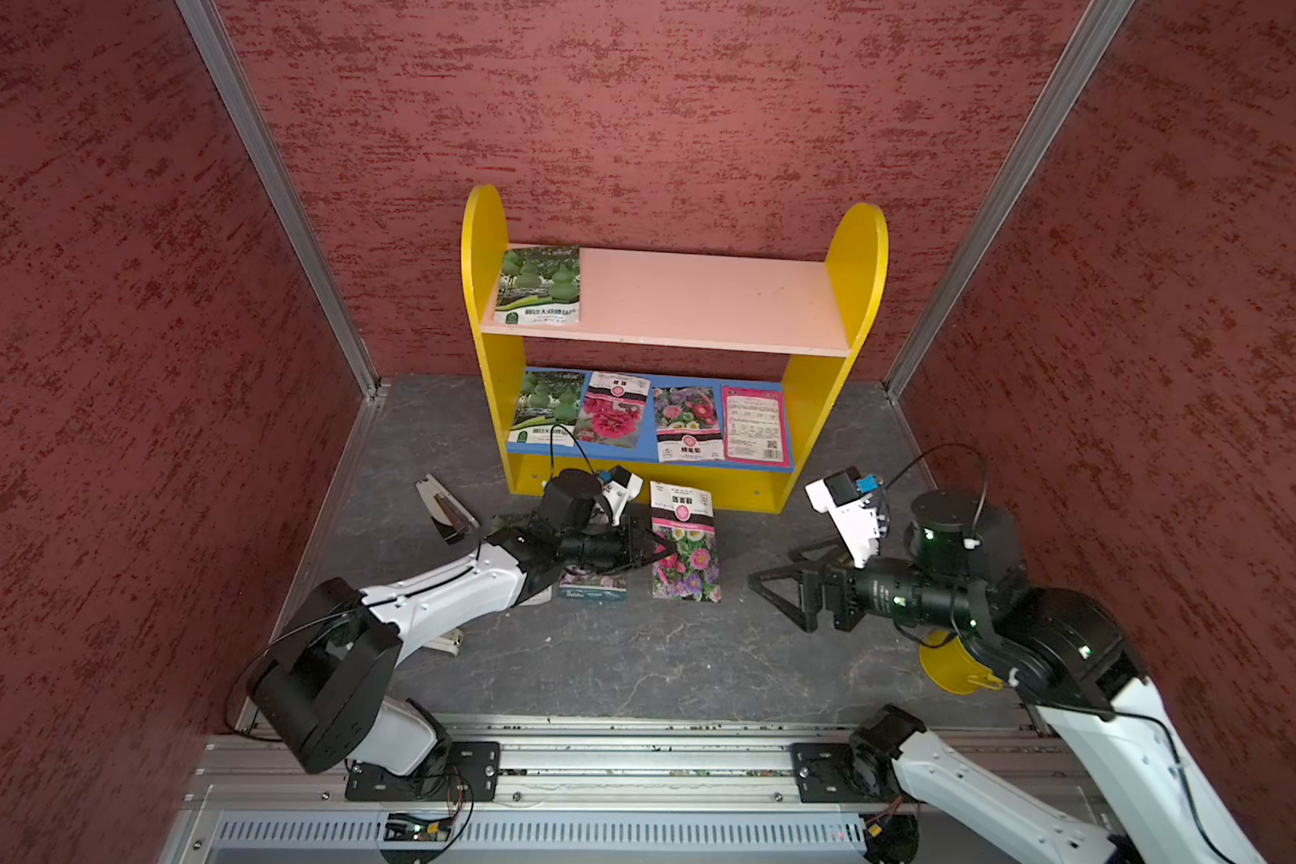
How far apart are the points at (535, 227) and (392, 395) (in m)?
0.511
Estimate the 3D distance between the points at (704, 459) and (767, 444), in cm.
11.6
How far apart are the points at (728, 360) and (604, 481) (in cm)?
57.5
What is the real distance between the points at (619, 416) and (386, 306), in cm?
54.0
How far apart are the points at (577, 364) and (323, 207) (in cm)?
56.2
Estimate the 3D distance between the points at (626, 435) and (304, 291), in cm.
66.4
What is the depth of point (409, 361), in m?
1.213
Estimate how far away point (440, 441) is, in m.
1.133
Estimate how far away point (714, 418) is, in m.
0.983
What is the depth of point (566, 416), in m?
0.977
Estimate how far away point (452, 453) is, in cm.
110.9
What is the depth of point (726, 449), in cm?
93.0
